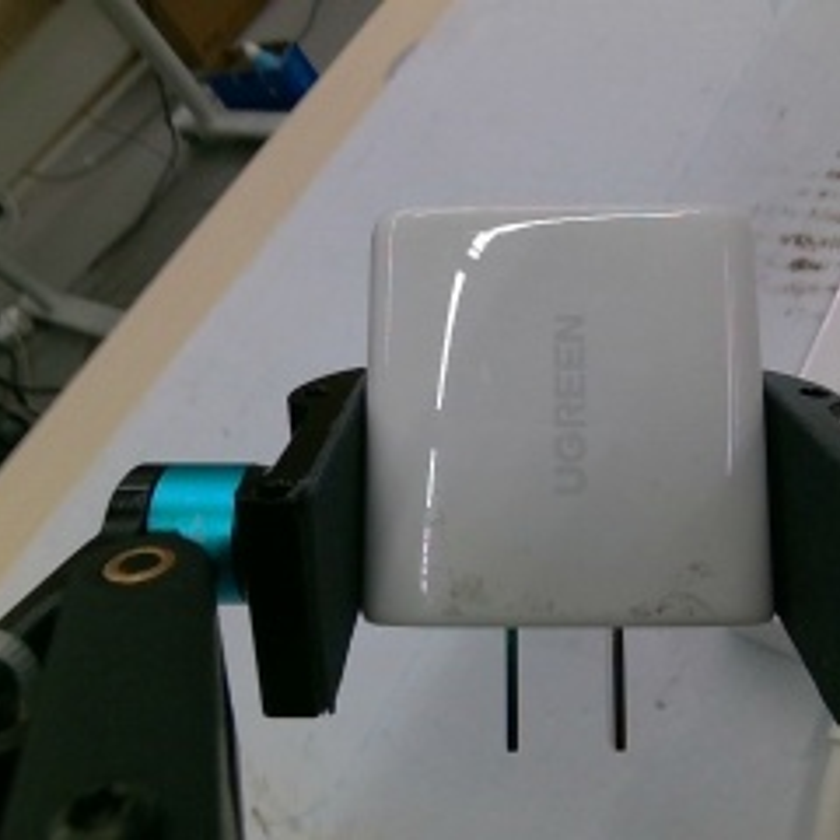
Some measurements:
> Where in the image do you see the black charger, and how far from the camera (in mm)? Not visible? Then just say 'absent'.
absent
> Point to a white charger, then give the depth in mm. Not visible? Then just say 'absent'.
561,421, 81 millimeters
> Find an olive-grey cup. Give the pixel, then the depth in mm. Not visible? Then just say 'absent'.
absent
